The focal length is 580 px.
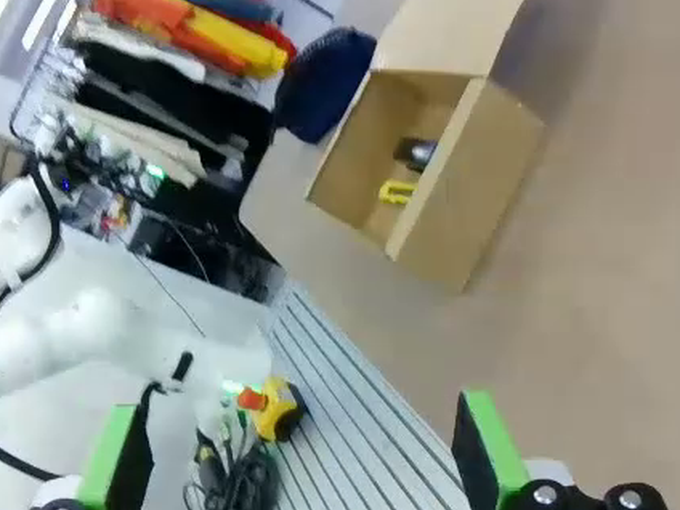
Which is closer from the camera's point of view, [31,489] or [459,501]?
[459,501]

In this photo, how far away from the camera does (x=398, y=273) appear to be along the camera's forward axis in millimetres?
632

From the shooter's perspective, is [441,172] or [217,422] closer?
[441,172]

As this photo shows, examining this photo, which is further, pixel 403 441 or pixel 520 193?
pixel 403 441

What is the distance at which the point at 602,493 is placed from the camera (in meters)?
0.336

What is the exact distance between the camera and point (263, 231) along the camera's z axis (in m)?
1.014

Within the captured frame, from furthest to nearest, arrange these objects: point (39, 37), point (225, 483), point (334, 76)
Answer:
point (39, 37)
point (225, 483)
point (334, 76)

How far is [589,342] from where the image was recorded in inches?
15.60

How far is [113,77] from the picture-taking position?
1.939m

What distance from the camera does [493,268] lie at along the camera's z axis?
0.510 metres

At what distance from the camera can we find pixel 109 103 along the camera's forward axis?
200.2cm

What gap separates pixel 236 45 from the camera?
193.3 cm

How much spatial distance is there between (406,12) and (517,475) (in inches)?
25.64

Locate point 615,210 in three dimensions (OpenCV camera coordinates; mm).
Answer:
(214, -33, 416)

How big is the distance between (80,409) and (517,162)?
2.089 metres

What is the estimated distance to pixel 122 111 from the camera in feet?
6.583

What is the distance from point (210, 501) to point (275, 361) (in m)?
0.297

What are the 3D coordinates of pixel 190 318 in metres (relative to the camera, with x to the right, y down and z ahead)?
(-0.562, 0.241, 2.125)

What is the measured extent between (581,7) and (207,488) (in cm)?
99.8

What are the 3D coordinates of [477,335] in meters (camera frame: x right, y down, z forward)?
(0.120, 0.071, 0.496)

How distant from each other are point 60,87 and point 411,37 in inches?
73.31

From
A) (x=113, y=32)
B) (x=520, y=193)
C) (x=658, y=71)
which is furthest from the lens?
(x=113, y=32)

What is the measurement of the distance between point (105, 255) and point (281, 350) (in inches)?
45.18
